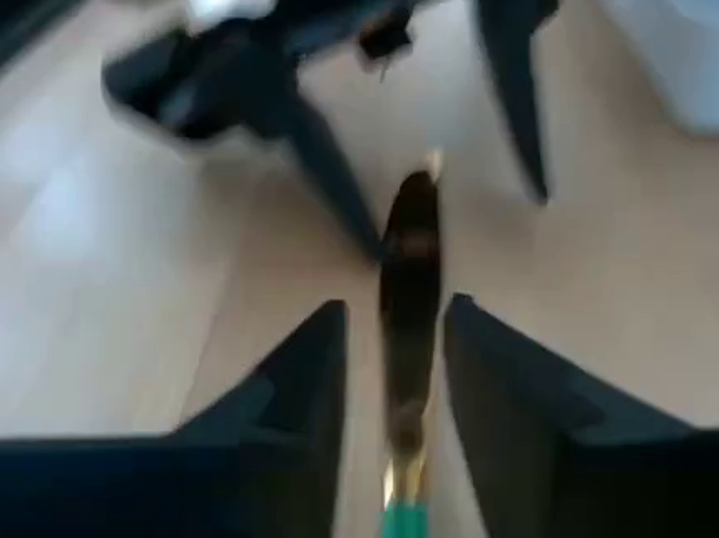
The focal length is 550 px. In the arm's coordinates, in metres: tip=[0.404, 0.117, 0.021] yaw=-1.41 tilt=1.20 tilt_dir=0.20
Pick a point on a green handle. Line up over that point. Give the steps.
Green handle: pixel (403, 515)
Where the gripper would land: (402, 418)
Error right in the picture ≈ -0.002 m
Error up in the picture ≈ -0.022 m
Picture right, in the arm's axes = (cos(yaw), sin(yaw)) = (cos(-1.41), sin(-1.41)) = (0.160, -0.987)
Picture up, in the arm's axes = (-sin(yaw), cos(yaw)) = (0.987, 0.160)
Move = error right × picture right + error up × picture up = -0.002 × (0.160, -0.987) + (-0.022) × (0.987, 0.160) = (-0.022, -0.002) m
Target = tip + move = (0.404, 0.117) + (-0.022, -0.002) = (0.382, 0.115) m
Distance to move = √((-0.022)² + (-0.002)²) = 0.022 m
Lined up to begin with (within 0.02 m)? 0.022 ≥ 0.02, so no
